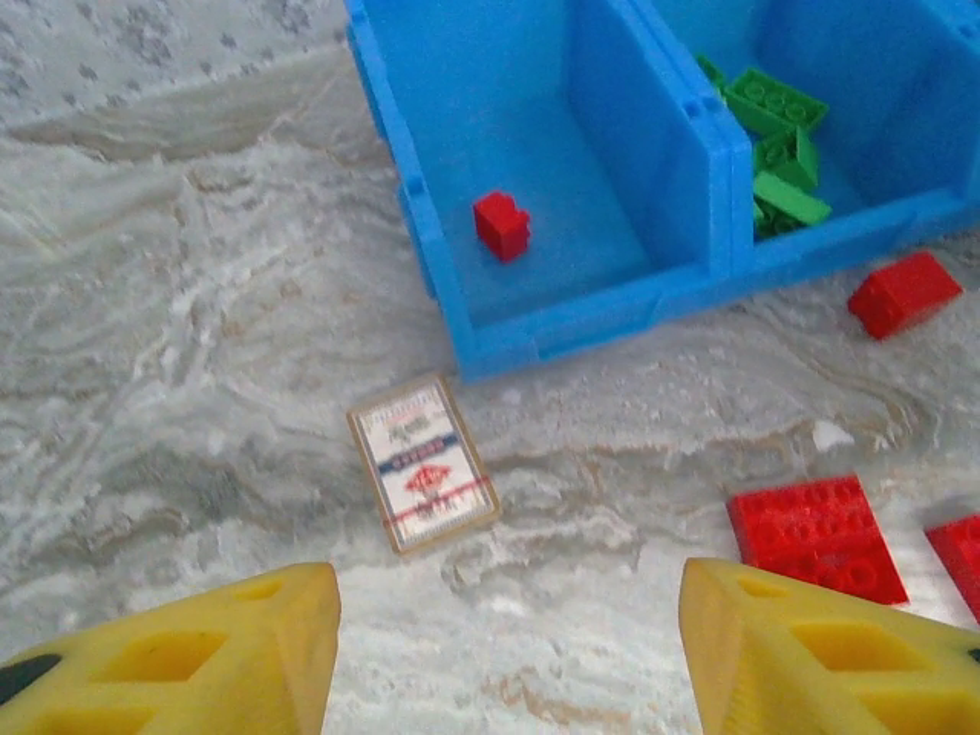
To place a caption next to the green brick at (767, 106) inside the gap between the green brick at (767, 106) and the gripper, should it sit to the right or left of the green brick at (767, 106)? left
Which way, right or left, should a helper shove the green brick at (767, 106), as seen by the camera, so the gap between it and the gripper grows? right
